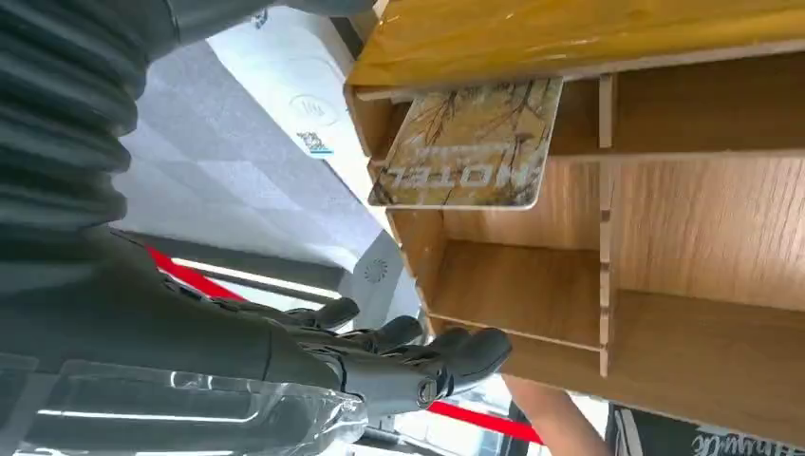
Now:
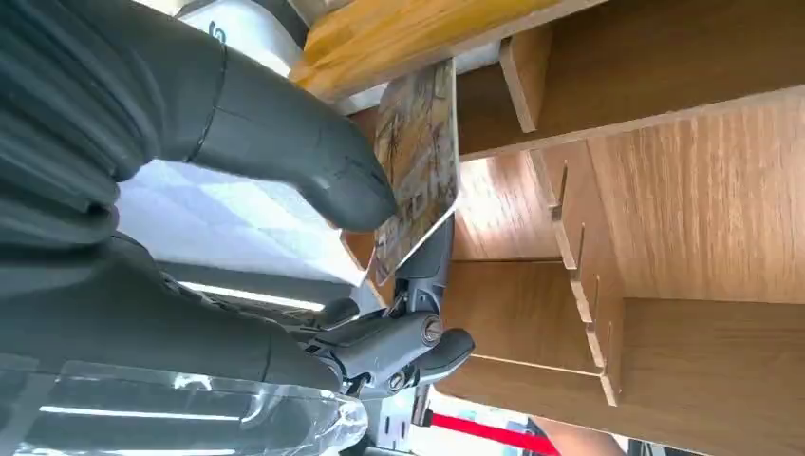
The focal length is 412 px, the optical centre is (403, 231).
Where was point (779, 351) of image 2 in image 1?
[748, 341]
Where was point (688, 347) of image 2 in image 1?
[670, 334]
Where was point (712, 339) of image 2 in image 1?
[691, 328]
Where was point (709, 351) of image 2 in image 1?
[688, 338]
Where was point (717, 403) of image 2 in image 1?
[691, 383]
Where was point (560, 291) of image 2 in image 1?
[559, 278]
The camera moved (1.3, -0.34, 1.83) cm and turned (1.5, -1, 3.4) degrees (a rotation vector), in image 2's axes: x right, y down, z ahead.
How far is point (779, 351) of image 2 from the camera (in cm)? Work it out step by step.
Match in image 1: (748, 341)
Lens distortion: small
With the camera's turn undone = (748, 341) rotated by (-1.5, 1, -3.4) degrees = (769, 333)
Disparity in y = 333 - 351 = -18 px
Pixels from centre = 333 - 231 = 102 px
Depth = (focal length * move down - pixels from centre * move ahead) / disparity = (412 * (-0.34) - 102 * 1.83) / (-18) = (-140.08 - 186.66) / (-18) = -326.74 / (-18) = 18.2 cm
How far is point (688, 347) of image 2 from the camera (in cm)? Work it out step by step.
Match in image 1: (670, 334)
Lens distortion: small
With the camera's turn undone = (670, 334) rotated by (-1.5, 1, -3.4) degrees = (688, 330)
Disparity in y = 330 - 347 = -17 px
Pixels from centre = 330 - 231 = 99 px
Depth = (focal length * move down - pixels from centre * move ahead) / disparity = (412 * (-0.34) - 99 * 1.83) / (-17) = (-140.08 - 181.17) / (-17) = -321.25 / (-17) = 18.9 cm
